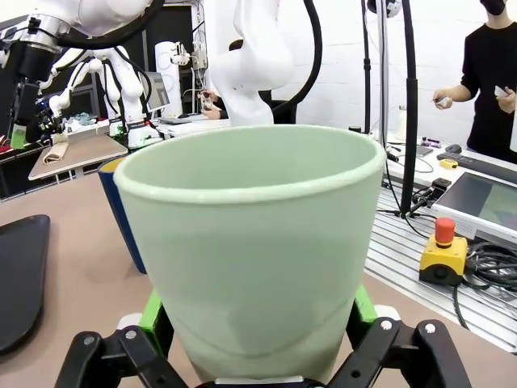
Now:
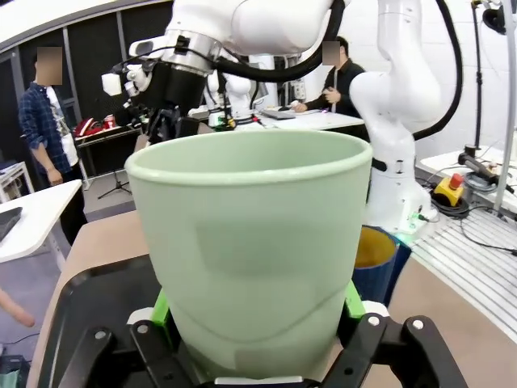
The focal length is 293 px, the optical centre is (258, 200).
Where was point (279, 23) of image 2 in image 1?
out of view
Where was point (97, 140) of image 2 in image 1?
[8, 158]
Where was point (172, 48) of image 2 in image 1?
[26, 29]
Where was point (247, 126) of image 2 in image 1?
[139, 130]
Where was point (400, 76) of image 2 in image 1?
[248, 47]
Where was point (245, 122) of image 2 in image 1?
[137, 126]
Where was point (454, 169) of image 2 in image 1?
hidden
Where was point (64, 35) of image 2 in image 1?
out of view
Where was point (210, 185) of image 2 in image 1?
moved
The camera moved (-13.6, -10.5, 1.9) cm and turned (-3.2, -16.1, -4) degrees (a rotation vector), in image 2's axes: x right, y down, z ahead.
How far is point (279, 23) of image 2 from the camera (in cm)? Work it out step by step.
Match in image 1: out of view, so can't triangulate
Depth by eye ≈ 33.0 cm
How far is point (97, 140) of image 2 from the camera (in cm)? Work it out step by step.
Match in image 1: (8, 158)
Lens distortion: too large to triangulate
Depth by eye ≈ 369.0 cm
